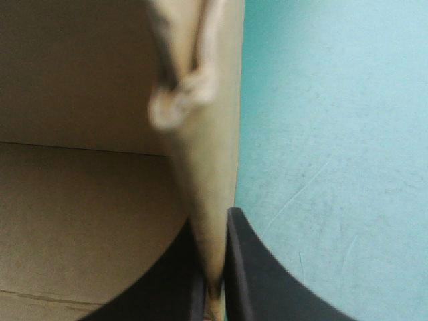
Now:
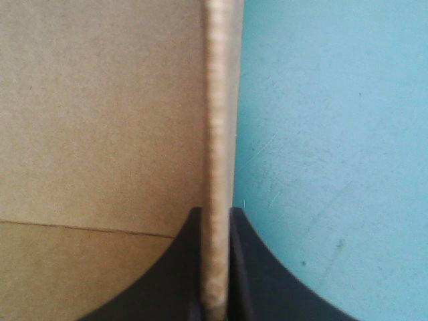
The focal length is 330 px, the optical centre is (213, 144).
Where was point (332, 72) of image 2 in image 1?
[398, 73]
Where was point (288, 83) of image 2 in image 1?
[341, 87]
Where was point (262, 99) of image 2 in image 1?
[309, 106]
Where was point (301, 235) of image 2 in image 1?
[411, 305]
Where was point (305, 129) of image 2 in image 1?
[378, 140]
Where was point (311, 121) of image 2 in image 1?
[385, 130]
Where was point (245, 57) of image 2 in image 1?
[279, 61]
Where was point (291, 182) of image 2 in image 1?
[374, 215]
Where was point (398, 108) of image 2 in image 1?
out of view
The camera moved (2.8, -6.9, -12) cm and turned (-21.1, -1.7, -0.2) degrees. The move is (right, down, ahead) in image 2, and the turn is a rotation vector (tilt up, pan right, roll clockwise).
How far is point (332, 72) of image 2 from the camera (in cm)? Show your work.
Match in image 1: (398, 73)
Lens distortion: small
Corrected for the turn = (398, 73) rotated by (21.1, 1.7, 0.2) degrees = (445, -75)
Shift in y = -75 − 72 = -147 px
Pixels from centre = -75 − 144 = -219 px
Depth = (focal length × move down − pixels from centre × move ahead) / shift = (330 × (-6.9) − (-219) × (-12)) / (-147) = (-2277 − 2628) / (-147) = -4905 / (-147) = 33.4 cm
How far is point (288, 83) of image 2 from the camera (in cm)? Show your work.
Match in image 1: (341, 87)
Lens distortion: small
Corrected for the turn = (341, 87) rotated by (21.1, 1.7, 0.2) degrees = (373, -55)
Shift in y = -55 − 83 = -138 px
Pixels from centre = -55 − 144 = -199 px
Depth = (focal length × move down − pixels from centre × move ahead) / shift = (330 × (-6.9) − (-199) × (-12)) / (-138) = (-2277 − 2388) / (-138) = -4665 / (-138) = 33.8 cm
